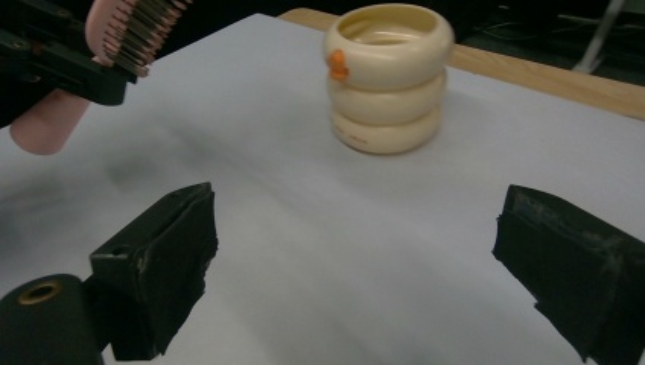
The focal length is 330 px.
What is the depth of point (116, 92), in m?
0.189
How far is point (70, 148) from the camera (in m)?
0.363
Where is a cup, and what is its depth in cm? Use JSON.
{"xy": [388, 75], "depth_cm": 23.5}
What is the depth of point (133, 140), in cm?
35.8
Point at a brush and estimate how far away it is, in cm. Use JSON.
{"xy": [114, 29], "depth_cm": 16.1}
